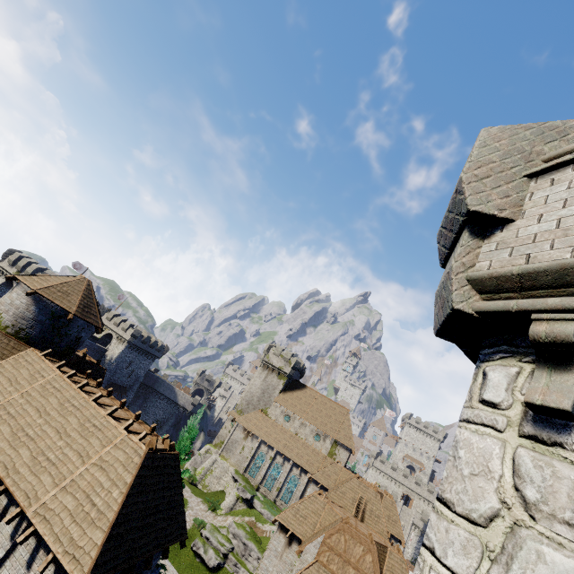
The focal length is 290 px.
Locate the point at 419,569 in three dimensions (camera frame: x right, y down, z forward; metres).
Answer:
(1.19, 2.55, 2.58)

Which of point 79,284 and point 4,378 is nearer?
point 4,378

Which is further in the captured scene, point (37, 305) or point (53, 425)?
point (37, 305)

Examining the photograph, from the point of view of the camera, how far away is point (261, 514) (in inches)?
1474

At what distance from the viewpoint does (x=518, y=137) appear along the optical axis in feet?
13.8

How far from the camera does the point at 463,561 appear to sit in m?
2.33

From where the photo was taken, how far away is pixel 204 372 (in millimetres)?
74188

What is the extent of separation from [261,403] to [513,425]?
53.9 meters

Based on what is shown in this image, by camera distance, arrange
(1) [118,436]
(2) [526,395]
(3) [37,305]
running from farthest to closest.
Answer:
(3) [37,305] > (1) [118,436] > (2) [526,395]

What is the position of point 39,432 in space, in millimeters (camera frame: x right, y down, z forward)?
(-11206, 6609, 13016)

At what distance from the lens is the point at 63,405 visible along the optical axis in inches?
562

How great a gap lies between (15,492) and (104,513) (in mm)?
3613

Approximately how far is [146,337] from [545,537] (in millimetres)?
63384

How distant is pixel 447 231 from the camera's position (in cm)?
455

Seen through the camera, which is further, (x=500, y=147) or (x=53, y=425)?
(x=53, y=425)

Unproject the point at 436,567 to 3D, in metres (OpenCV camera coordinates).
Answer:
(1.28, 2.40, 2.46)

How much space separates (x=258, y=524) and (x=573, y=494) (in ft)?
146

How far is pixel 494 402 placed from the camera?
290cm

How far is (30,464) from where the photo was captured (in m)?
11.9

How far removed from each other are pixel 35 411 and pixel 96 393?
288 centimetres

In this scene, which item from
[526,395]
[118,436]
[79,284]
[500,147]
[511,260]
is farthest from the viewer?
[79,284]

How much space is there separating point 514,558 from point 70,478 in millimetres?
15267

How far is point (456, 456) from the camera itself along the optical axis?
9.53 feet
